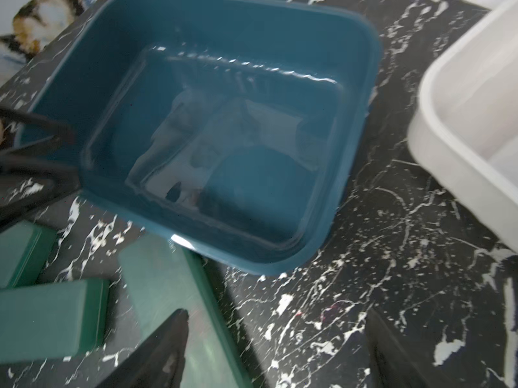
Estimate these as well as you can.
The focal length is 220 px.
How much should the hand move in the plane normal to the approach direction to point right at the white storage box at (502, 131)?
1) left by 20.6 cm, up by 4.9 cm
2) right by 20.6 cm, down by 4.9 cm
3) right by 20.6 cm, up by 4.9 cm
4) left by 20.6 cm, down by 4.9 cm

3

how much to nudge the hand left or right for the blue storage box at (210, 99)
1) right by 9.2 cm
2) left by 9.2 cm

2

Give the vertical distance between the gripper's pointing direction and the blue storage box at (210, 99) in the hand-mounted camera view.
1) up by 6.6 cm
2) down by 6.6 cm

1

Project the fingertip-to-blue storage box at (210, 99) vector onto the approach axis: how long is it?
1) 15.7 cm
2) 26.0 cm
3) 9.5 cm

2

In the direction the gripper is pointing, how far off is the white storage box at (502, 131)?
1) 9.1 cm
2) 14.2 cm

2

